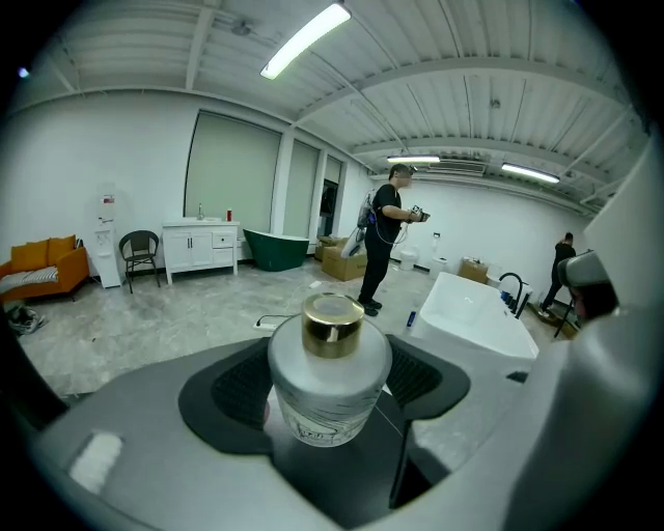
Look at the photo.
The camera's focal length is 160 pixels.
1. Estimate depth: pixel (238, 206). Round it.
Approx. 2.5m
2. Estimate depth: pixel (408, 132). Round it.
Approx. 2.4m
3. Estimate depth: pixel (354, 154). Round it.
Approx. 3.5m
